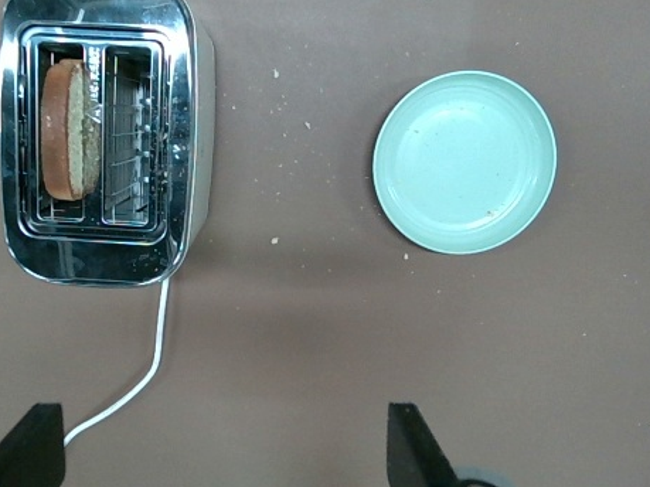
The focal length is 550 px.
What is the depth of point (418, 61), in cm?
59.3
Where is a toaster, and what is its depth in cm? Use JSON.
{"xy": [139, 46], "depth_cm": 41.3}
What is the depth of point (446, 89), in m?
0.585
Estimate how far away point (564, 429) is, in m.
0.664
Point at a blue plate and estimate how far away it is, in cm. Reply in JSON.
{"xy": [466, 145], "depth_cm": 60.2}
